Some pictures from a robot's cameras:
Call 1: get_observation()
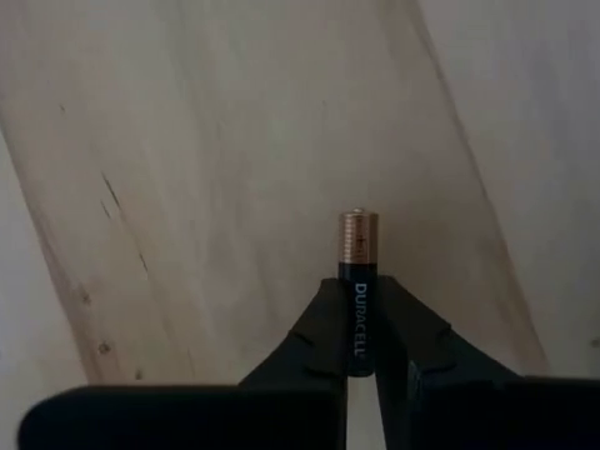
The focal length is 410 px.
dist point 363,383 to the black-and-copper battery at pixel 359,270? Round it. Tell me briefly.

I'd say 4 cm.

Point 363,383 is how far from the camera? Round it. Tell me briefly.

Point 363,383 sits about 12 cm away.

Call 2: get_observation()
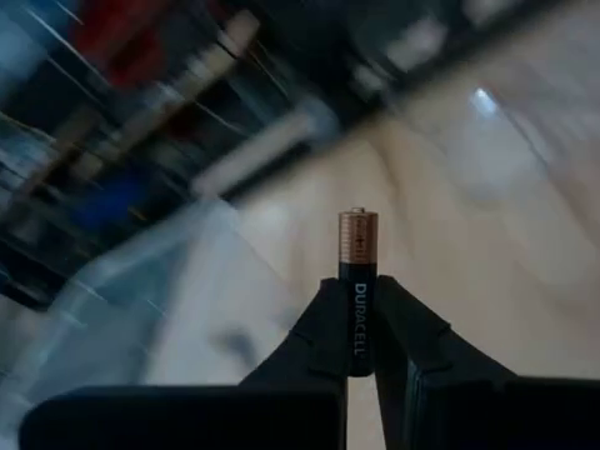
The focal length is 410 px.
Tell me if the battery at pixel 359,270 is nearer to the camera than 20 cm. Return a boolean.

True

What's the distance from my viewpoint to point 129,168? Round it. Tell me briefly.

Estimated at 321 cm.

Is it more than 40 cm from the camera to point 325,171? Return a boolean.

True

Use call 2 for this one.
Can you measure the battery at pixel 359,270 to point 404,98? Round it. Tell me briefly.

Approximately 52 cm.

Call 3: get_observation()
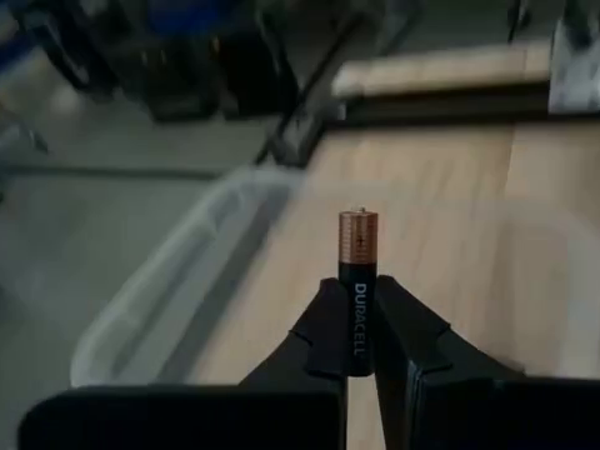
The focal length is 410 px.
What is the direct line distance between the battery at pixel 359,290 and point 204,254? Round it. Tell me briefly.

~24 cm

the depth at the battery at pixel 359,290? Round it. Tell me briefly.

10 cm, roughly.

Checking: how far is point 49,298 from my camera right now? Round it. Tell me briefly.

I'd say 202 cm.

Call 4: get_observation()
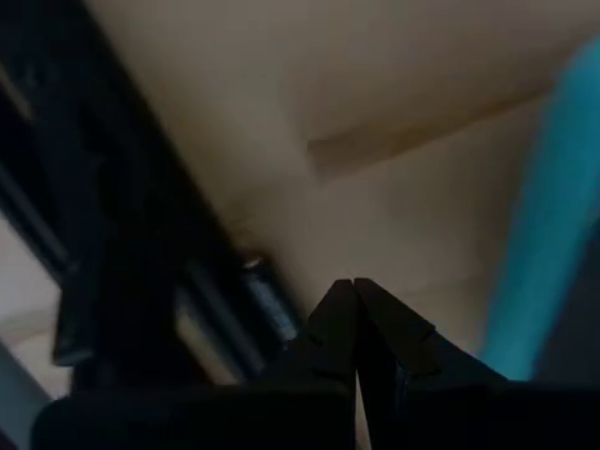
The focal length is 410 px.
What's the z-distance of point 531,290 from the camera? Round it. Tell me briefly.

It's about 11 cm away.

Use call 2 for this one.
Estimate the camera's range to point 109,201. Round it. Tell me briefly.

Looks like 319 cm.

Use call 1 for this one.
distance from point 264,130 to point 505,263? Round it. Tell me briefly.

Close to 8 cm.

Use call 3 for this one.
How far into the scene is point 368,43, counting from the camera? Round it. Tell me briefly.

It's roughly 258 cm from the lens.

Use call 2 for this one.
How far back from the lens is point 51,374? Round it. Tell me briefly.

40 cm or so.

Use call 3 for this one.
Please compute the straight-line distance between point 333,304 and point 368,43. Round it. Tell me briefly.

Around 279 cm, point to point.

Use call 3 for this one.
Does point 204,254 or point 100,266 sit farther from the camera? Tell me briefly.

Point 100,266, I'd say.

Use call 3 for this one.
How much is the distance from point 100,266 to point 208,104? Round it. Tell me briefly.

I'd say 123 cm.

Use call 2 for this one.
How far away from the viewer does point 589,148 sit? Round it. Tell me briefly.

33 cm.

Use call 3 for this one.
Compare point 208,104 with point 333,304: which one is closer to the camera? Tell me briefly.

Point 333,304 is in front.

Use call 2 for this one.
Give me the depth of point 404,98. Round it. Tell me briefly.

Somewhere near 56 cm.

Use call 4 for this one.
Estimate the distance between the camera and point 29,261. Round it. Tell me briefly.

It's about 19 cm away.

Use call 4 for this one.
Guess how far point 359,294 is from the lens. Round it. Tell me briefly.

I'd say 9 cm.

